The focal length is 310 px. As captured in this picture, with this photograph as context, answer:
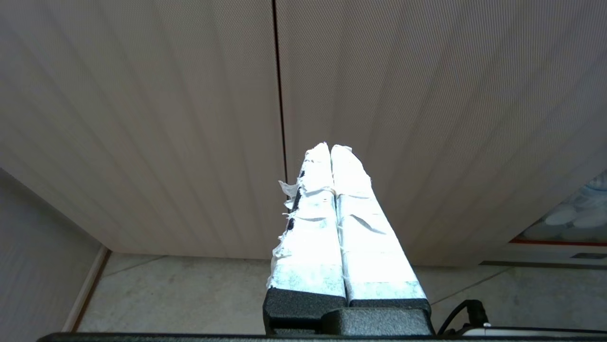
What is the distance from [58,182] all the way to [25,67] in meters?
0.238

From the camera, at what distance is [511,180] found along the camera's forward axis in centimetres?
41.4

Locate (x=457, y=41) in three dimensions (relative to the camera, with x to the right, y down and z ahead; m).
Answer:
(0.128, -0.110, 0.254)

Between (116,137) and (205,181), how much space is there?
126 millimetres

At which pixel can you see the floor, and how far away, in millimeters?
[189, 295], 699 millimeters

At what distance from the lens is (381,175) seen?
417mm

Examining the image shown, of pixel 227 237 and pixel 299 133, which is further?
pixel 227 237

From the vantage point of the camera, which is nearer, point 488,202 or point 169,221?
point 488,202

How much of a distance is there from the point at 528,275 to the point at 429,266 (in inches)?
9.31

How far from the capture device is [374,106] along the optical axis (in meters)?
0.317

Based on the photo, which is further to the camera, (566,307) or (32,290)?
(566,307)

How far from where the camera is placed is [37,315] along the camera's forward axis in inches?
22.78

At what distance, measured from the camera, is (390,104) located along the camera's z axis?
0.314 m

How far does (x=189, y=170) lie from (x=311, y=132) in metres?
0.186

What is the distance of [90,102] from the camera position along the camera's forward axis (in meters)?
0.332

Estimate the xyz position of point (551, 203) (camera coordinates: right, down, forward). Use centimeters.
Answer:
(37.1, 4.4, 45.6)

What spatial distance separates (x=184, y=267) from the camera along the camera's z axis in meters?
0.736

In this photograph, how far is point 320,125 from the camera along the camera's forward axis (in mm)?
343
